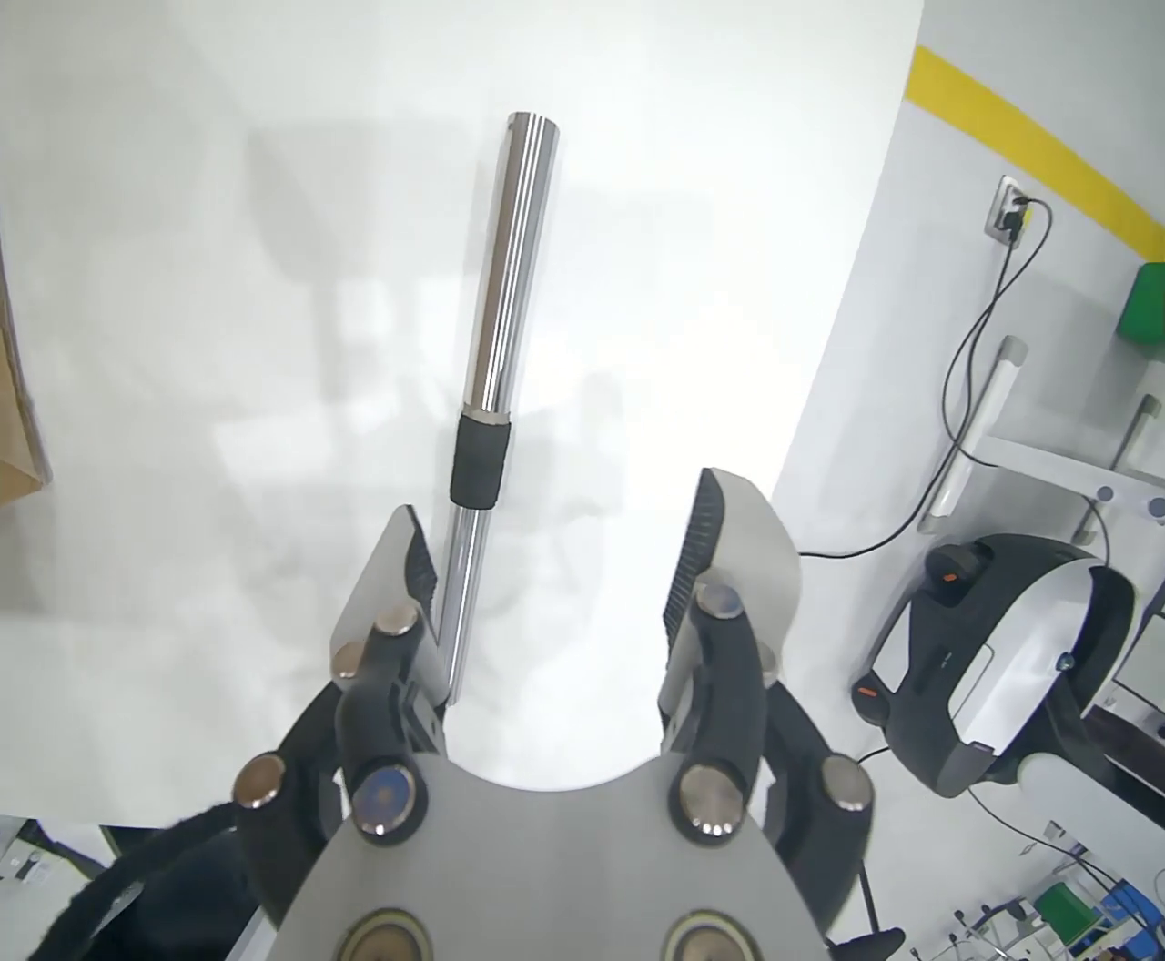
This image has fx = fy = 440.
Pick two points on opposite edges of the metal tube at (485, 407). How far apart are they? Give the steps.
Real size ~ 1.7 cm
Edges: (463, 404), (511, 412)
Size in pixels = sqrt((511 - 463)**2 + (412 - 404)**2) = 49 px
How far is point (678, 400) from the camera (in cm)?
17.7
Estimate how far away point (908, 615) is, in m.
1.04
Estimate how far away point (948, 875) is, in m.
1.53
